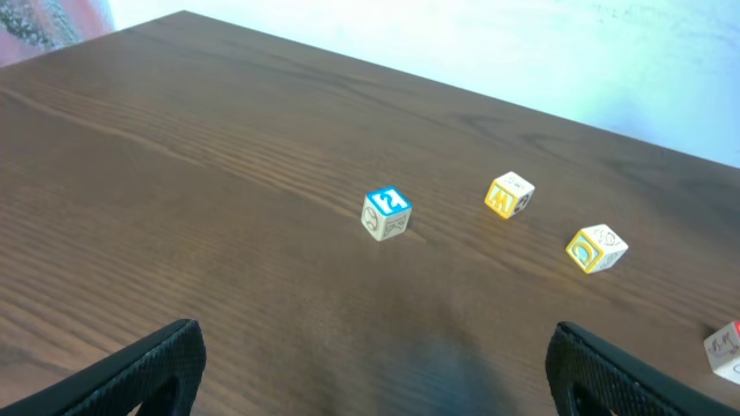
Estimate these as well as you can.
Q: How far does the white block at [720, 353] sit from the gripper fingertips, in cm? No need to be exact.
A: 32 cm
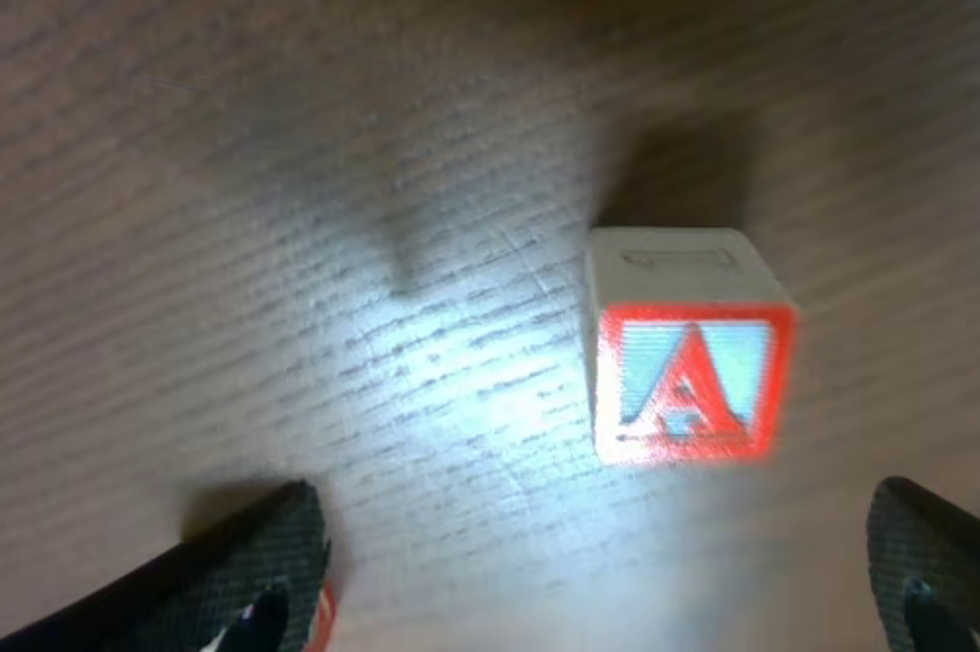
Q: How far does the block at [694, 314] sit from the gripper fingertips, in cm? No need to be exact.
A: 4 cm
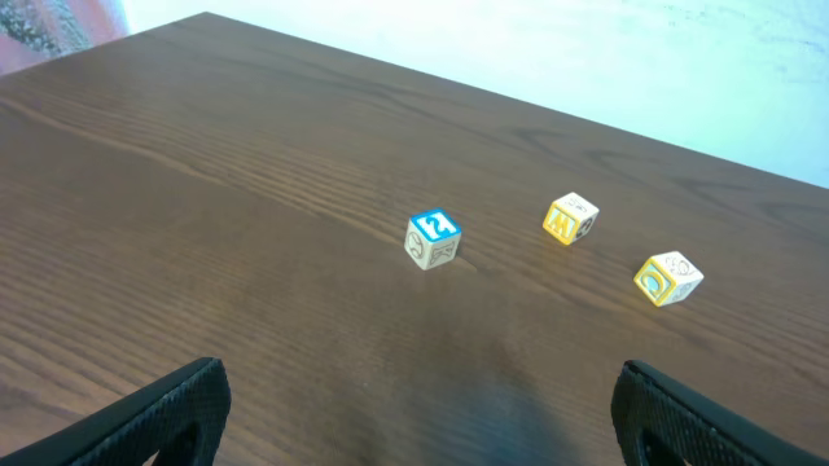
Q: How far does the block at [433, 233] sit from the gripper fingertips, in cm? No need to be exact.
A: 21 cm
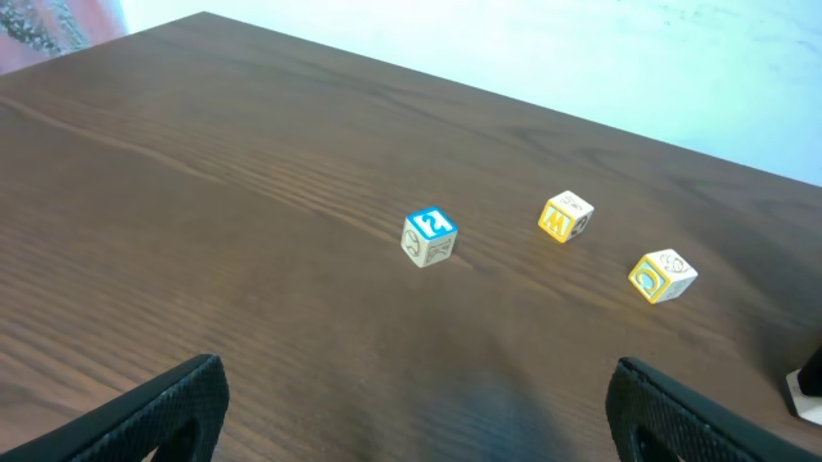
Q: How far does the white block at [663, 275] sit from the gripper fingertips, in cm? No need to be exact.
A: 29 cm
